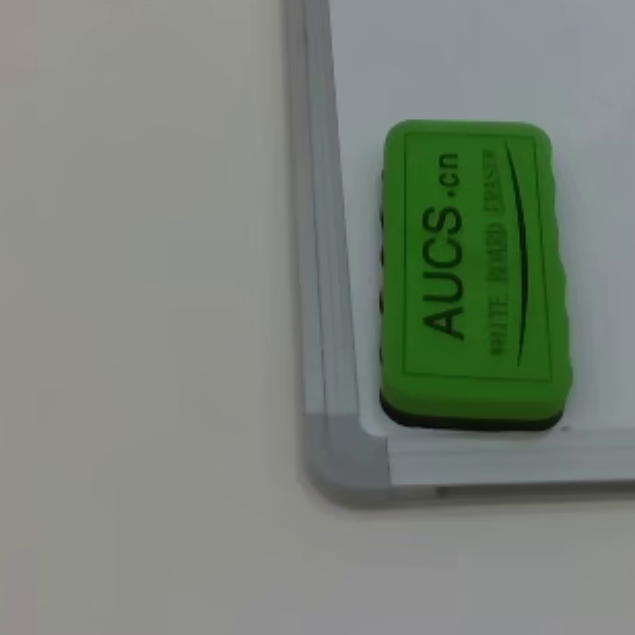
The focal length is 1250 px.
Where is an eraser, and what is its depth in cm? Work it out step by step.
Location: (471, 275)
Endpoints: (382, 275), (563, 275)
Size in pixels = 563 - 382 = 181 px
True size ≈ 5.8 cm
Distance from the camera = focal length · true size / size in pixels = 1250 · 5.8 / 181 = 40.1 cm
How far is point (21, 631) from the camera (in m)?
0.36
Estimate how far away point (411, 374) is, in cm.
38.4
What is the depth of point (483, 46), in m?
0.50
